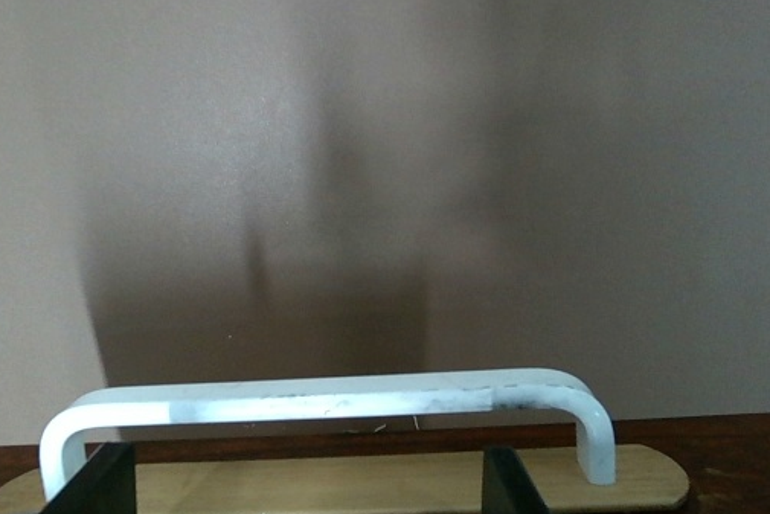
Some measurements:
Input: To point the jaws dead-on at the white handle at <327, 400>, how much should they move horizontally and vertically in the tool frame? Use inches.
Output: Right 0.2 in, up 0.6 in
